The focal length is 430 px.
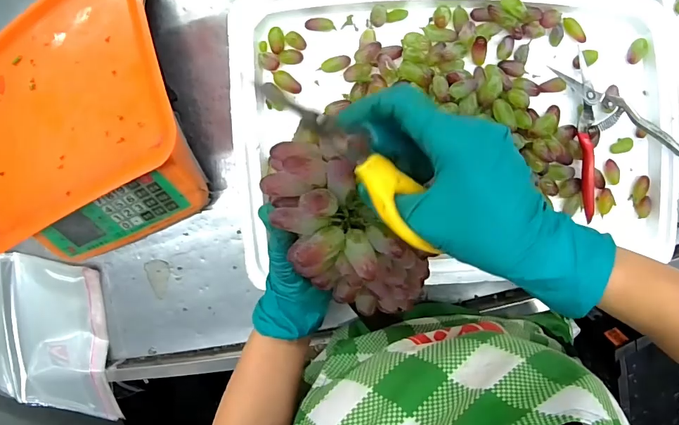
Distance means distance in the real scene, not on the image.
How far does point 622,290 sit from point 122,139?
1.291 ft

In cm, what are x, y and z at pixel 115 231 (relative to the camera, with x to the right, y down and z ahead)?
(-25.6, 1.7, 44.6)

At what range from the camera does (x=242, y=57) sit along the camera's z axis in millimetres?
398

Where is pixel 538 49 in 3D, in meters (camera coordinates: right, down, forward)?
(0.204, -0.174, 0.394)

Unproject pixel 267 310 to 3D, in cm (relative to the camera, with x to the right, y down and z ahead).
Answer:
(-5.7, 7.7, 33.3)

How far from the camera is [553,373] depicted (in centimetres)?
18.7

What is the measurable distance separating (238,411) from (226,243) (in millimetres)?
196

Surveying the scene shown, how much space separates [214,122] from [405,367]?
0.346 metres

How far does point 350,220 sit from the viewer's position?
0.856 ft

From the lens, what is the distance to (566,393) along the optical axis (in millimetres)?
163

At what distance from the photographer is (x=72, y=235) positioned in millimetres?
436

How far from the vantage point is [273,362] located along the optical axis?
1.104ft

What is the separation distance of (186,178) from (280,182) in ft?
0.683

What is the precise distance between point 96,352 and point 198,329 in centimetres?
17.6

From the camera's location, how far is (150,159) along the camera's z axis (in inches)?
13.86

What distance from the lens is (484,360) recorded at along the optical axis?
20.9cm

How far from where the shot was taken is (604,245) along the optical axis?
7.73 inches

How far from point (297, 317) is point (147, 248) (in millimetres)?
260
